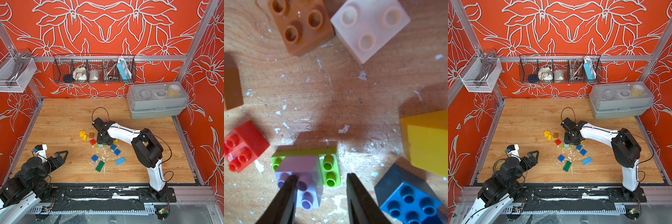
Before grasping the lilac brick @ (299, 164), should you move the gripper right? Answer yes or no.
No.

